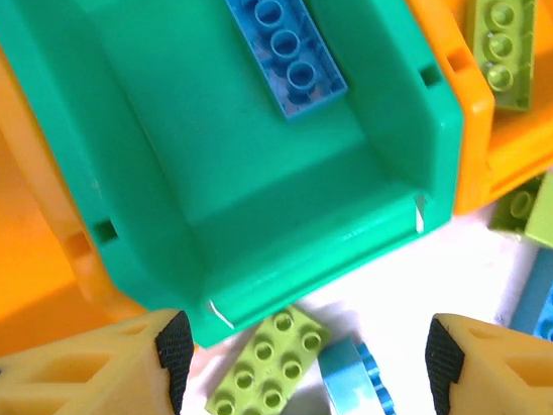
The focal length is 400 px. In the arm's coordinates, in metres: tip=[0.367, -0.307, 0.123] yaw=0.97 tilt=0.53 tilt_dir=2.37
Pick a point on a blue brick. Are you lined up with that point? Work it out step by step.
Blue brick: pixel (357, 399)
Spot straight below the gripper: (291, 283)
Offset right in the image ≈ 0.030 m
Offset up in the image ≈ -0.052 m
Image right, in the arm's axes = (cos(yaw), sin(yaw)) = (cos(0.97), sin(0.97)) = (0.565, 0.825)
Image up, in the arm's axes = (-sin(yaw), cos(yaw)) = (-0.825, 0.565)
Move = offset right · image right + offset up · image up = 0.030 · (0.565, 0.825) + (-0.052) · (-0.825, 0.565) = (0.060, -0.005) m
Goal = tip + move = (0.367, -0.307) + (0.060, -0.005) = (0.427, -0.312) m
Length of the move = √(0.060² + (-0.005)²) = 0.060 m
Lined up (within 0.02 m)? 0.060 ≥ 0.02, so no
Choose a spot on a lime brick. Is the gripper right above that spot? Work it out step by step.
Lime brick: pixel (266, 365)
Spot straight below the gripper: (291, 283)
Offset right in the image ≈ -0.009 m
Offset up in the image ≈ -0.044 m
Image right, in the arm's axes = (cos(yaw), sin(yaw)) = (cos(0.97), sin(0.97)) = (0.565, 0.825)
Image up, in the arm's axes = (-sin(yaw), cos(yaw)) = (-0.825, 0.565)
Move = offset right · image right + offset up · image up = -0.009 · (0.565, 0.825) + (-0.044) · (-0.825, 0.565) = (0.031, -0.032) m
Goal = tip + move = (0.367, -0.307) + (0.031, -0.032) = (0.398, -0.339) m
Length of the move = √(0.031² + (-0.032)²) = 0.045 m
Lined up (within 0.02 m)? 0.045 ≥ 0.02, so no
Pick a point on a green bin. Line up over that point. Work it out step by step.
Green bin: pixel (393, 193)
Spot straight below the gripper: (291, 283)
Offset right in the image ≈ 0.042 m
Offset up in the image ≈ 0.036 m
Image right, in the arm's axes = (cos(yaw), sin(yaw)) = (cos(0.97), sin(0.97)) = (0.565, 0.825)
Image up, in the arm's axes = (-sin(yaw), cos(yaw)) = (-0.825, 0.565)
Move = offset right · image right + offset up · image up = 0.042 · (0.565, 0.825) + 0.036 · (-0.825, 0.565) = (-0.006, 0.055) m
Goal = tip + move = (0.367, -0.307) + (-0.006, 0.055) = (0.361, -0.252) m
Length of the move = √((-0.006)² + 0.055²) = 0.055 m
Lined up already (within 0.02 m)? 0.055 ≥ 0.02, so no
